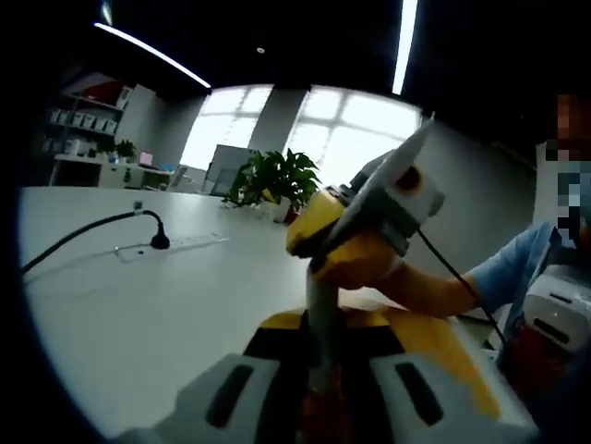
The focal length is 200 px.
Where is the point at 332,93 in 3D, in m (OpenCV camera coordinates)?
(0.248, -2.016, 2.442)

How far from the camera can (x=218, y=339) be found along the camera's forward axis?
142mm

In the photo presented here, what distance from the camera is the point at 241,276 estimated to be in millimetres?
287

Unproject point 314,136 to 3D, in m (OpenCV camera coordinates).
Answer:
(-0.030, -1.286, 2.552)

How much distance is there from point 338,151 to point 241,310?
2.577 metres

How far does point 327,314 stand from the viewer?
9.9cm

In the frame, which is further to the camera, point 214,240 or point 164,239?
point 214,240

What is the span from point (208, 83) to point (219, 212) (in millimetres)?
3632

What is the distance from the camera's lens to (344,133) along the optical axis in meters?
2.452

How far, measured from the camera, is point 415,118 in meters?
2.191

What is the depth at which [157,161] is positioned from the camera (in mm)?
3272

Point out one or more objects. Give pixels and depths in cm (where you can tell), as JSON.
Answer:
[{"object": "white table", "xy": [138, 305]}, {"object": "toothpaste", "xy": [321, 318], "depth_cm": 9.9}]

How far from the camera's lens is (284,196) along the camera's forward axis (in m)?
0.893

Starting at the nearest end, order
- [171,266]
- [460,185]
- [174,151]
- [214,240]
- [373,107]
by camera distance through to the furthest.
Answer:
[171,266], [214,240], [460,185], [373,107], [174,151]

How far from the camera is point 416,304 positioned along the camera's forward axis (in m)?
0.264

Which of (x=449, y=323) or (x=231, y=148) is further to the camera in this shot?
(x=231, y=148)

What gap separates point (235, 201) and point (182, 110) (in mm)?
4183

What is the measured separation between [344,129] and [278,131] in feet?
3.213
